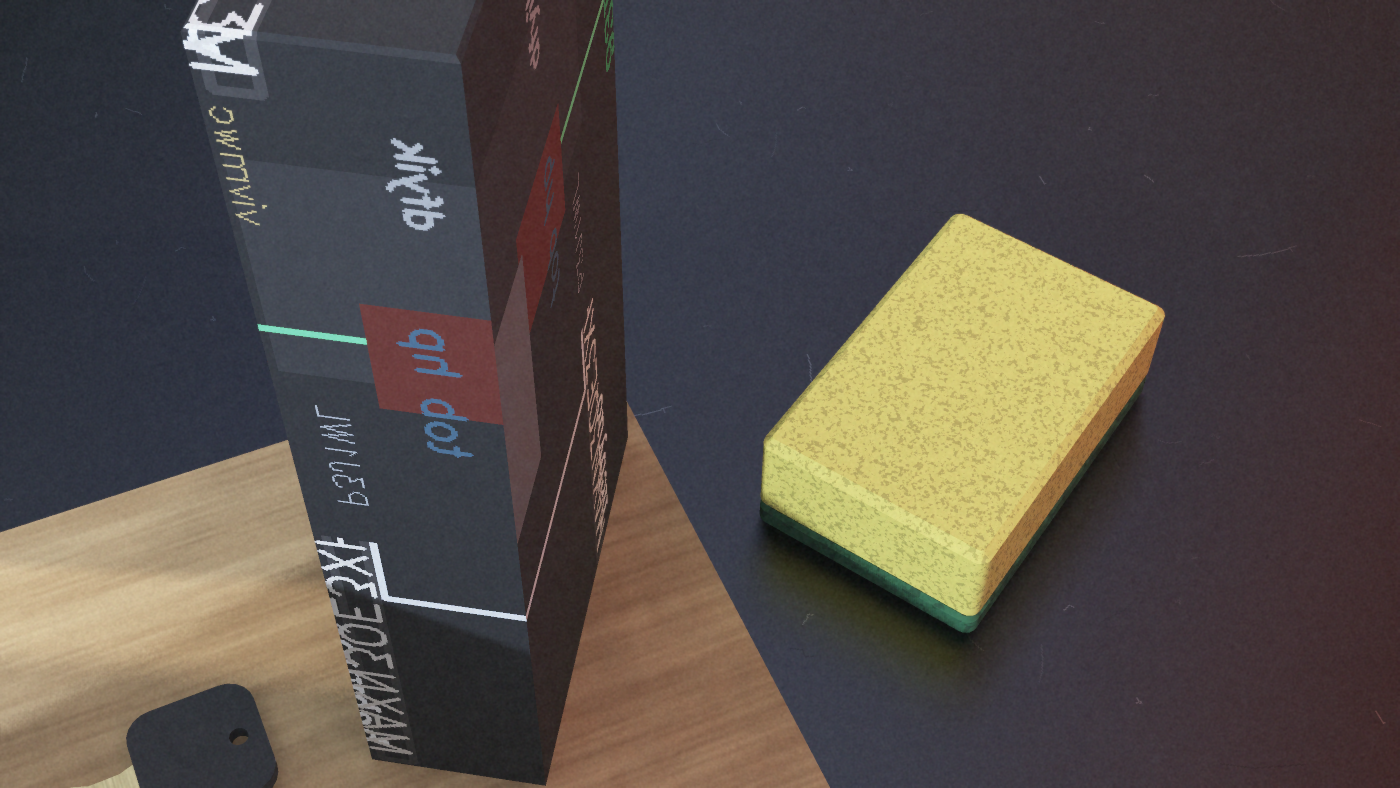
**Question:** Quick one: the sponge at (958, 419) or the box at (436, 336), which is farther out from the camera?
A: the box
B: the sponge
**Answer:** B

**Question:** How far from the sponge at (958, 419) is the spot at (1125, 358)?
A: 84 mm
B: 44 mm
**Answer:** B

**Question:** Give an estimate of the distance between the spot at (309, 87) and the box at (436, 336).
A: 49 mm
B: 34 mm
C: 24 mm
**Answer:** A

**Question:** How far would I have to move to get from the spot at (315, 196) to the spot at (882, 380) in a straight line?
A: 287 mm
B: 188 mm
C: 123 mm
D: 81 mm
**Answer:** B

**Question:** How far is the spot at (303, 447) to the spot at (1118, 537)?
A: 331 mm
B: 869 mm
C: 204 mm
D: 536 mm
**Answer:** C

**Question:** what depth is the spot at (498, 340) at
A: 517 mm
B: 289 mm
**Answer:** B

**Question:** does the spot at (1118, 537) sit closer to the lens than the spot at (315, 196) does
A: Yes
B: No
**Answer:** B

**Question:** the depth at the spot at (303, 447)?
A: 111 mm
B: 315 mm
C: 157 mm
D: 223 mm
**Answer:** B

